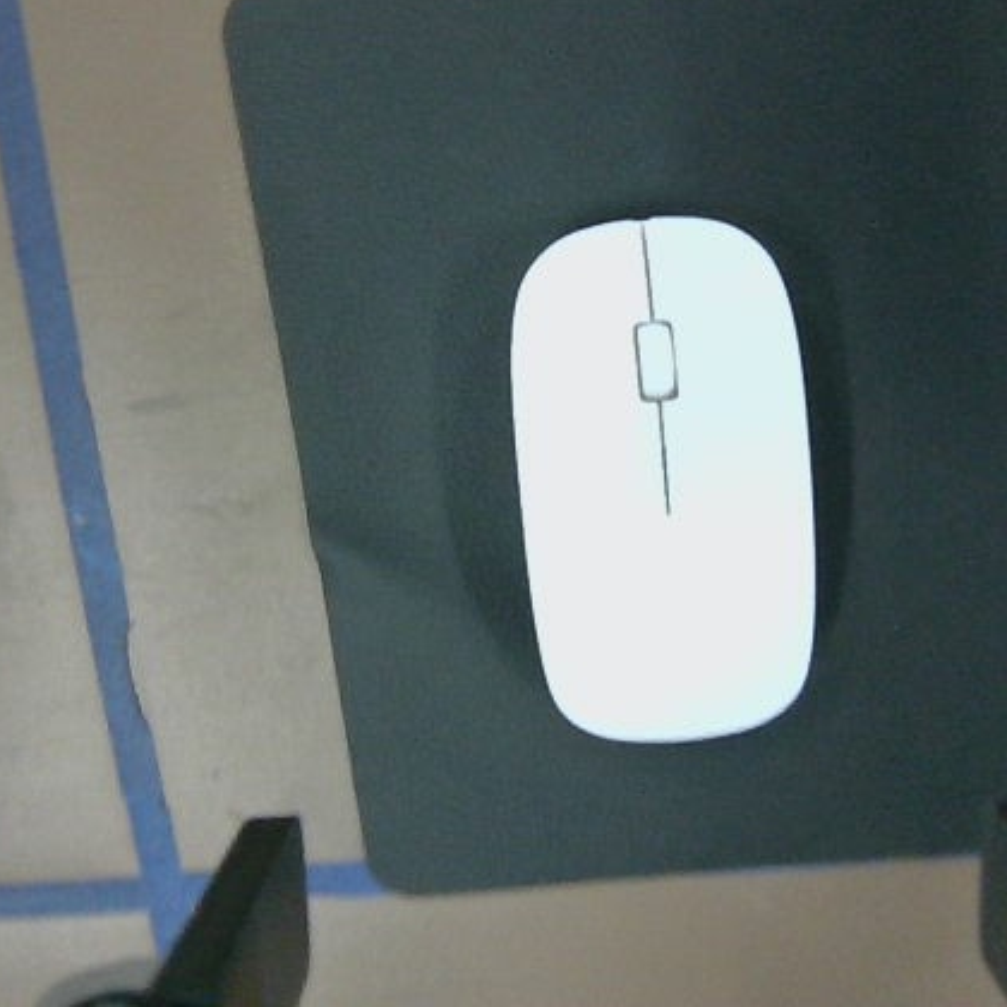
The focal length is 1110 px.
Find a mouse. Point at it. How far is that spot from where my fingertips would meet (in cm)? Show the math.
Where the fingertips would meet: at (638, 840), depth ≈ 16.0 cm
Mouse: at (658, 365), depth ≈ 21.6 cm
Ahead = object depth - fingertip depth = 21.6 - 16.0 = 5.6 cm
Right of the fingertips ≈ 0.8 cm
Down from the fingertips ≈ -7.1 cm
Distance = sqrt(ahead^2 + right^2 + down^2) = sqrt(5.6^2 + 0.8^2 + (-7.1)^2) = 9.1 cm
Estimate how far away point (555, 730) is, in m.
0.256
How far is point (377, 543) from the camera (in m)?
0.247
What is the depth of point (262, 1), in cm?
22.2
